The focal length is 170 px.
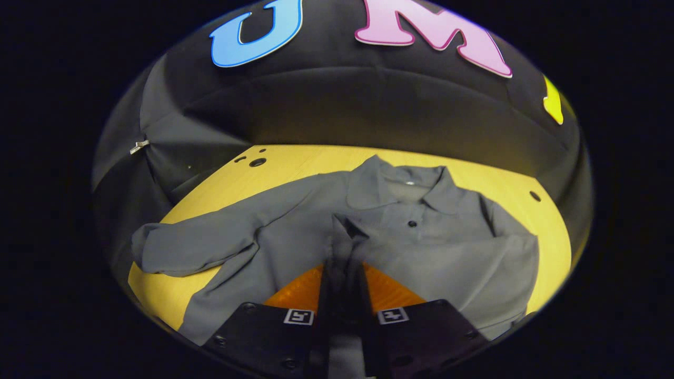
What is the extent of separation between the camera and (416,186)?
0.309 m

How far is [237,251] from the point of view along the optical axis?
193 millimetres

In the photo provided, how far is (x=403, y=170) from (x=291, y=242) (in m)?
0.284

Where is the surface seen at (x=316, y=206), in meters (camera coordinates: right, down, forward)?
(-0.036, 0.024, 0.279)

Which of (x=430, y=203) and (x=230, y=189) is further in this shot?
(x=230, y=189)

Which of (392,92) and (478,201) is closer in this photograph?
(478,201)

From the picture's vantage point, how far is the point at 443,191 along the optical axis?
0.924 ft

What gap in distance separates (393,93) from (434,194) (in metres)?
0.260

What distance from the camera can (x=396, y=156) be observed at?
0.425 metres

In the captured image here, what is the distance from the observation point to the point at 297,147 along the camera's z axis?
51.3 centimetres

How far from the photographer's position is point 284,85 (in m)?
0.313

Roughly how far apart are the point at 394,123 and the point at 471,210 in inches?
11.25

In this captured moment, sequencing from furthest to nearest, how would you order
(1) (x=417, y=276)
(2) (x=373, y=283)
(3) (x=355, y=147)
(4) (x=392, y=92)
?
(3) (x=355, y=147) → (4) (x=392, y=92) → (1) (x=417, y=276) → (2) (x=373, y=283)

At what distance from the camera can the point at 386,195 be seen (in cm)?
29.3

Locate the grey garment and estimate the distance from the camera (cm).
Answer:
(295, 231), 23.6 cm

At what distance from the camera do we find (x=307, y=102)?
0.361 m

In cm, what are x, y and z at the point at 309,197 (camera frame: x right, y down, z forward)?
(-5.0, 0.7, 29.4)

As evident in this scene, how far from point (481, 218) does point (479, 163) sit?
288 mm
